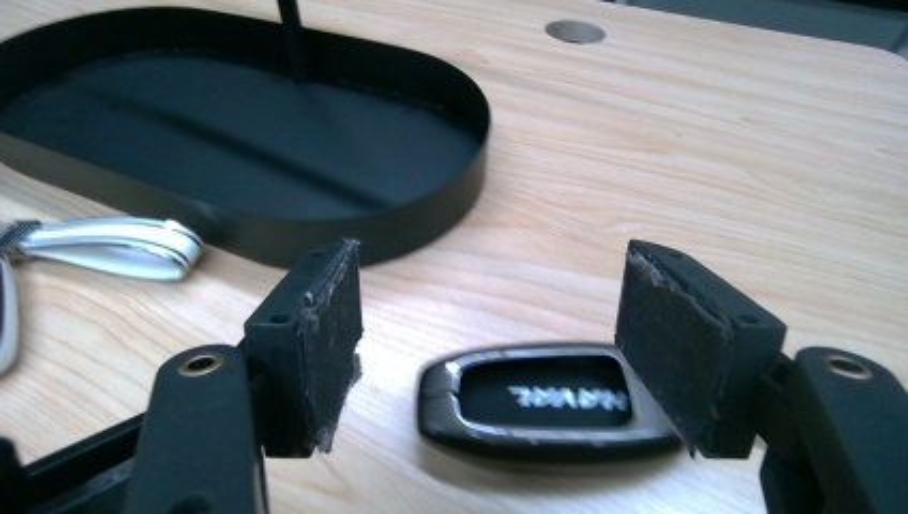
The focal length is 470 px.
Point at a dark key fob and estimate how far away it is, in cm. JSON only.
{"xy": [549, 401], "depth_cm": 14.4}
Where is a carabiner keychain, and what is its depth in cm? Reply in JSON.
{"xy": [142, 249], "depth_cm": 17.7}
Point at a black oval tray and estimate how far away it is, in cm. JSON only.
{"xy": [165, 116], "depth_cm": 27.1}
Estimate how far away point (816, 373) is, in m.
0.06
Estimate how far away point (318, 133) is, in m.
0.26
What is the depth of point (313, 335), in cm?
7.4
